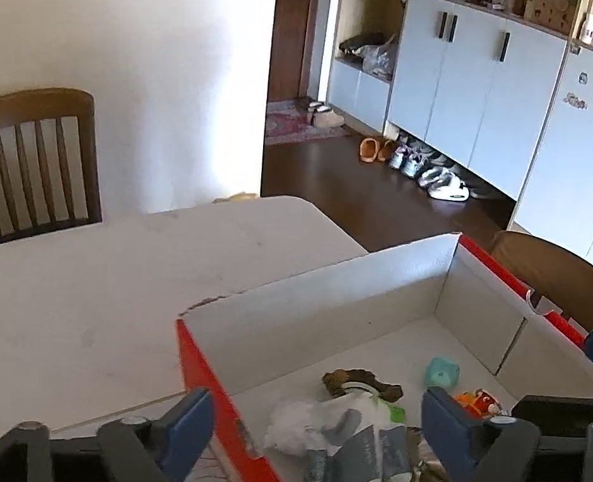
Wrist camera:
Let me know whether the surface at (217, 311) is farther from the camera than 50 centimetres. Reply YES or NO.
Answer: NO
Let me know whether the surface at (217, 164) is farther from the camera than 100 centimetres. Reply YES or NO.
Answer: YES
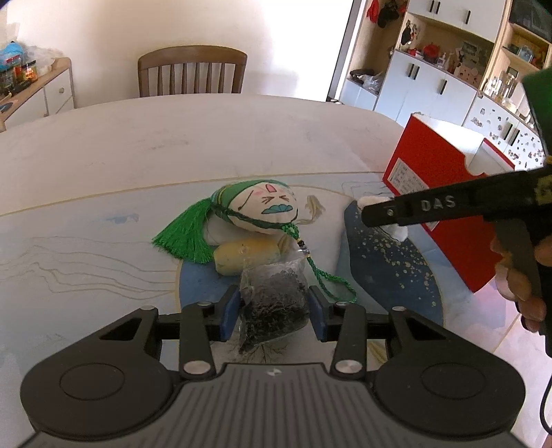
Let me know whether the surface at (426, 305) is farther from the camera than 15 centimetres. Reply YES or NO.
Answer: YES
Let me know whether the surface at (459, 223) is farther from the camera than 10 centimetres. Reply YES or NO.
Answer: YES
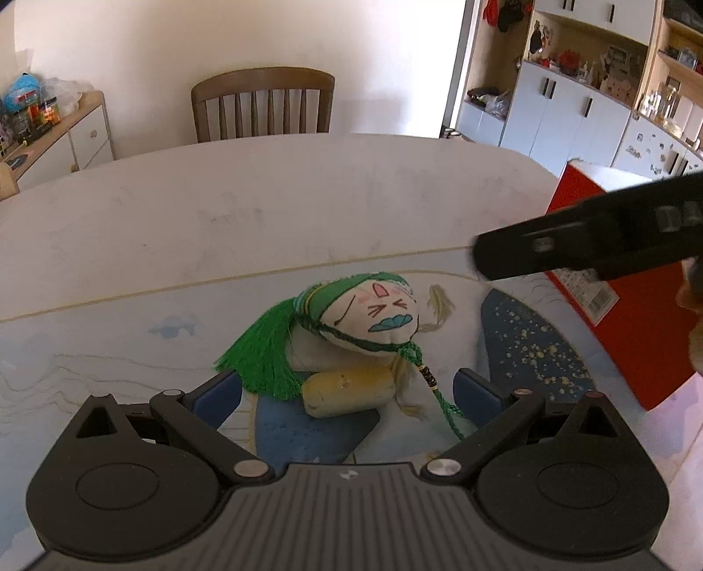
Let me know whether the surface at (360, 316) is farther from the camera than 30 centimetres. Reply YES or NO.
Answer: NO
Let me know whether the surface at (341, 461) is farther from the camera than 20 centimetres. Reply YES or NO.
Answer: NO
